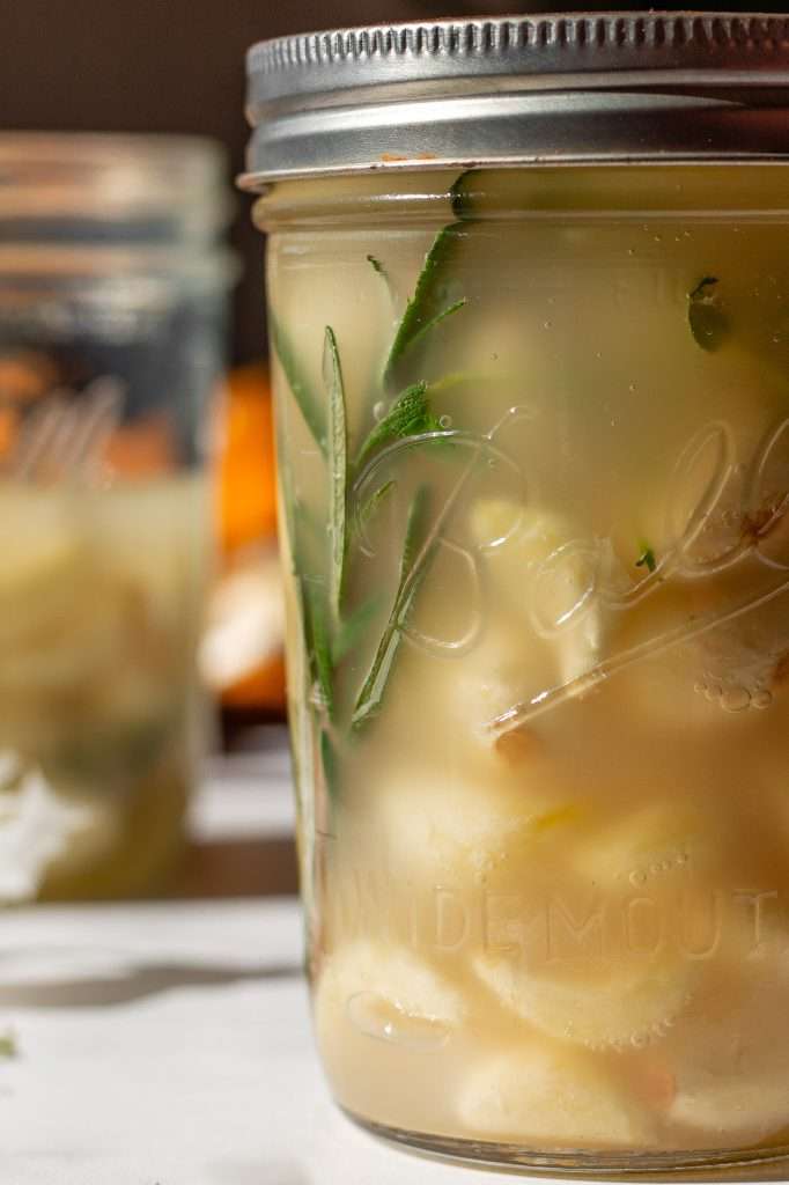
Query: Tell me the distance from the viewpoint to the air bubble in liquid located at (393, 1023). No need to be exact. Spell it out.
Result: Thirty-one centimetres
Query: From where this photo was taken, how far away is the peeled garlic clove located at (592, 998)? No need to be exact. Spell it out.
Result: Thirty centimetres
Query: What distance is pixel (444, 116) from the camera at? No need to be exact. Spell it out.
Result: Twenty-nine centimetres
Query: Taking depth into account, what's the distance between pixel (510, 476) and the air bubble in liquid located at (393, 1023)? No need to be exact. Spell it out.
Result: Six centimetres
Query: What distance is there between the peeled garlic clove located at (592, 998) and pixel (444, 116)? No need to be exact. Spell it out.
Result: Nine centimetres
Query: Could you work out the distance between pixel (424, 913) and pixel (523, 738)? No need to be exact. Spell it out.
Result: Two centimetres
